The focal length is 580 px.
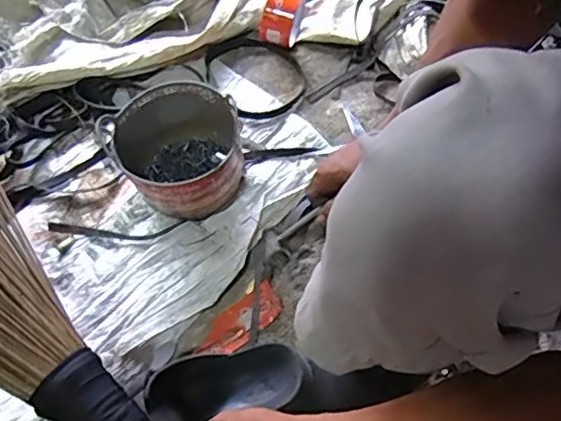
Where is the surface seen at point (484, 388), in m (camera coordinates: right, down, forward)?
(0.121, 0.105, 0.345)

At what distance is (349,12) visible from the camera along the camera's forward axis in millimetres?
887

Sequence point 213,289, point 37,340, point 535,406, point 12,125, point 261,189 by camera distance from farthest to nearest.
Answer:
point 12,125 → point 261,189 → point 213,289 → point 37,340 → point 535,406

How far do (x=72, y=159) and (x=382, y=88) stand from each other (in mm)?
451

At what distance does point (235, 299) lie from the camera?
69.9 centimetres

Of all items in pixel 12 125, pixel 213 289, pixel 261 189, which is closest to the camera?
pixel 213 289

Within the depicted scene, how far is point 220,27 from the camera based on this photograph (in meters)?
0.873

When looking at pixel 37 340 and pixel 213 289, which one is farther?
pixel 213 289

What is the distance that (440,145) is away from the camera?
22.8 centimetres

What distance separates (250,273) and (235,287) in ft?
0.086

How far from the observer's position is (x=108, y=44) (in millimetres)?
908

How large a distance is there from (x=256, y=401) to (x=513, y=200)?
43.1 cm

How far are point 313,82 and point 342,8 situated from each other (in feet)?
0.474

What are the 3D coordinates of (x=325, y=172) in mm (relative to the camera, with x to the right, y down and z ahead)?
(48, -41, 618)

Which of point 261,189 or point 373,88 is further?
point 373,88

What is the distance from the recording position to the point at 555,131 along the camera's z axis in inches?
8.60

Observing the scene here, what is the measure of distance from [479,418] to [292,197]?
0.458m

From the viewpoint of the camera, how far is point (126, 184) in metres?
0.777

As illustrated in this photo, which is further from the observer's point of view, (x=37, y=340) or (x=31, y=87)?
(x=31, y=87)

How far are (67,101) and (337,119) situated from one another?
15.50 inches

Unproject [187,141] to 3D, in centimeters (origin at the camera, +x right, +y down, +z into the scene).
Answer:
(-12.5, -9.3, 78.6)

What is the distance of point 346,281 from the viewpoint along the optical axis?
0.267 m

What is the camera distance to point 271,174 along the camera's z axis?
0.768 meters
